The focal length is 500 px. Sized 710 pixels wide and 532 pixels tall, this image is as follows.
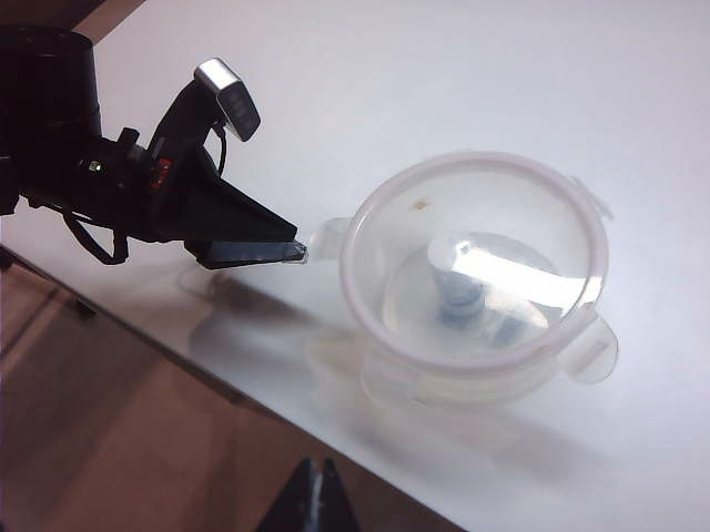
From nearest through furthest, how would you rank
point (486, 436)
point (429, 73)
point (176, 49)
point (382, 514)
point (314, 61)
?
point (486, 436) → point (429, 73) → point (314, 61) → point (176, 49) → point (382, 514)

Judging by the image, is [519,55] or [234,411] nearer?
[519,55]

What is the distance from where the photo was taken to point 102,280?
19.52 inches

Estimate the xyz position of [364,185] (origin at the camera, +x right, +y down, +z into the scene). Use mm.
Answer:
(3, -74, 473)

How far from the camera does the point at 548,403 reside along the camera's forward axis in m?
0.328

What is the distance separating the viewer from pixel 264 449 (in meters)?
1.145

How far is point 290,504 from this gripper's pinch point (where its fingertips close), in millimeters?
13

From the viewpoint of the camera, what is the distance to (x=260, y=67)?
24.68 inches

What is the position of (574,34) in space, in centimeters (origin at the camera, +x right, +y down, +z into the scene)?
(21.4, -23.1, 51.0)

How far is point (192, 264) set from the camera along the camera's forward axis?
0.477 meters

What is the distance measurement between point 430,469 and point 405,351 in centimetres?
10.2

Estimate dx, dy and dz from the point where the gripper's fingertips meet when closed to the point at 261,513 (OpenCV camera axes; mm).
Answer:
(-203, 491, 977)

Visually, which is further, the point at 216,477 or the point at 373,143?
the point at 216,477

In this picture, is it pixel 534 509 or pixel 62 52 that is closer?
pixel 62 52

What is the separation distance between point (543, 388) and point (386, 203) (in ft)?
0.527

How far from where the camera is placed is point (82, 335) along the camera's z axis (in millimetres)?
1475

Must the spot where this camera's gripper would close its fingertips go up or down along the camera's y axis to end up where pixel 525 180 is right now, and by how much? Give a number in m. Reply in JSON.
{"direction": "up", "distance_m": 0.090}

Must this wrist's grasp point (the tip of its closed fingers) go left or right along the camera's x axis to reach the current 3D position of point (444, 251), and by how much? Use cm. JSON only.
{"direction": "right", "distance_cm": 6.1}

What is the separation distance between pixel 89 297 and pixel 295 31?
40.8 cm

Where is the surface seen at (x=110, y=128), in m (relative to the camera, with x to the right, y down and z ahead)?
(-0.317, -0.172, 0.639)

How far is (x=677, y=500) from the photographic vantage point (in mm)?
282

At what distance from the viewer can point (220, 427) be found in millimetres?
1203

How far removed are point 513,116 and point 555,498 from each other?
0.326 m

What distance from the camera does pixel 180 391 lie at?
128.5 centimetres

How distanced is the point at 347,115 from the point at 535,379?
0.331 metres

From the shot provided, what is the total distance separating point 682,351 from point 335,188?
30.6cm

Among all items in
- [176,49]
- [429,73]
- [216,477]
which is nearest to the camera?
[429,73]
